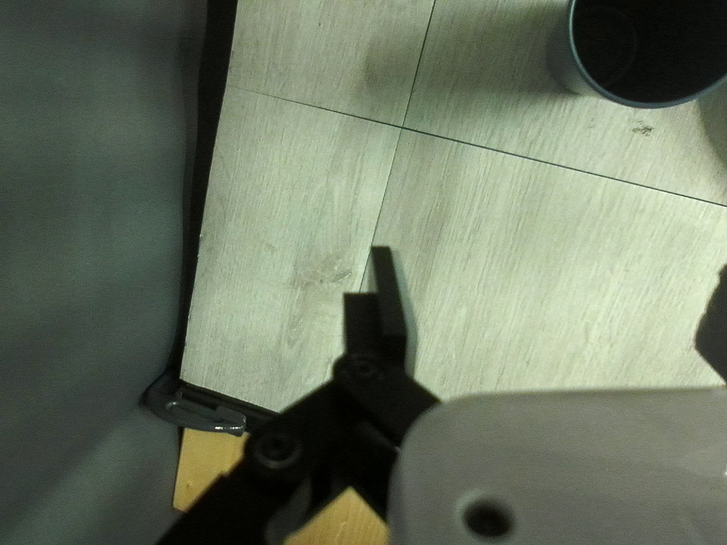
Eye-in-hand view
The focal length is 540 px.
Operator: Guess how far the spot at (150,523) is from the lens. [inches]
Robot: 22.0
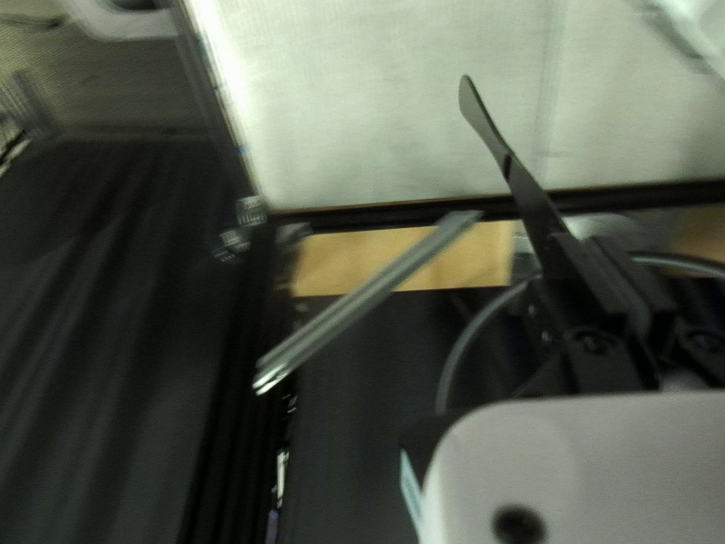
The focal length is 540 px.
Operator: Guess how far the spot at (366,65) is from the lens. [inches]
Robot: 19.8
